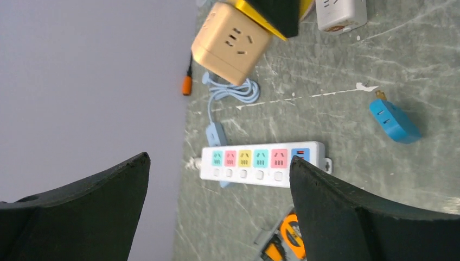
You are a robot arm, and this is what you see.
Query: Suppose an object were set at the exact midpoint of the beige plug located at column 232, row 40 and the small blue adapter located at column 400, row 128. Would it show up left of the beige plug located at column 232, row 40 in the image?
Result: no
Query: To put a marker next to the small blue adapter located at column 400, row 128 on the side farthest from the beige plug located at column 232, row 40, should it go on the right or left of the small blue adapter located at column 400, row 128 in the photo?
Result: right
